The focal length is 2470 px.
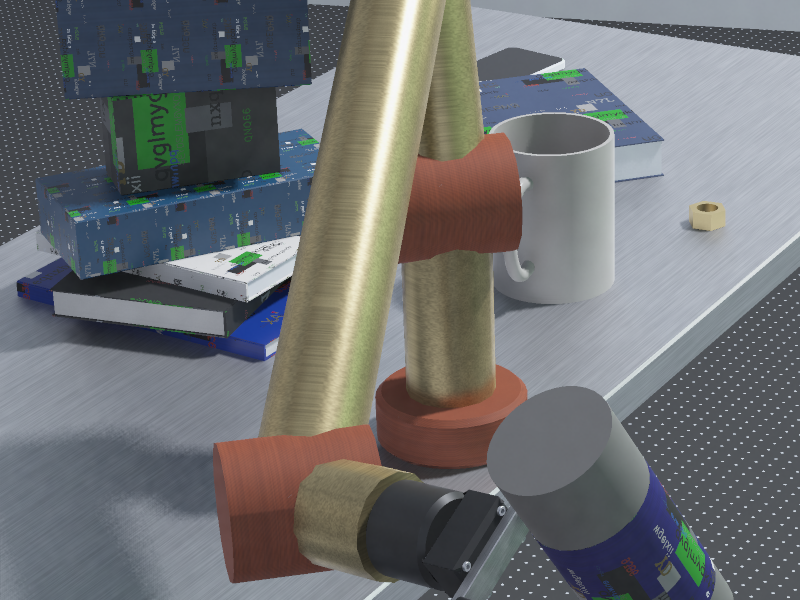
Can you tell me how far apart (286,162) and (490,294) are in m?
0.311

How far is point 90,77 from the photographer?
1.736 m

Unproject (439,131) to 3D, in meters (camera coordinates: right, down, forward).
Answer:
(0.024, -0.103, 1.510)

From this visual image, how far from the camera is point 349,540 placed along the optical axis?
123.6cm

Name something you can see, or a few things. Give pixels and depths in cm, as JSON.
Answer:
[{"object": "box", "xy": [173, 215], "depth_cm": 175.4}, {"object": "nut", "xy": [707, 215], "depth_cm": 190.2}]

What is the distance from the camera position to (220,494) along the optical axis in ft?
4.252

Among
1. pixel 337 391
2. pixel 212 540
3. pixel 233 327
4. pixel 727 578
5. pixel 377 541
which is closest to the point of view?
pixel 377 541

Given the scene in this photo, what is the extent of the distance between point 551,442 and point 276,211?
0.746m

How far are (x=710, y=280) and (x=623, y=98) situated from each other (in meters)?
0.404

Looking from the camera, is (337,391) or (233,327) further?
(233,327)

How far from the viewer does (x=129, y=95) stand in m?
1.744

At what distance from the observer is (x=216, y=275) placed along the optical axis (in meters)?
1.742

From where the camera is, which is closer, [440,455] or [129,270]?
[440,455]

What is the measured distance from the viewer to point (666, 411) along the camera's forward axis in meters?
3.450

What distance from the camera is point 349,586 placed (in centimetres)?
144.1

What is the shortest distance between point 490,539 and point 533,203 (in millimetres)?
592

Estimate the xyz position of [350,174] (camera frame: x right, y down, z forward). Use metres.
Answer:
(-0.028, -0.070, 1.385)

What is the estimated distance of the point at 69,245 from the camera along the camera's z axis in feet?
5.749
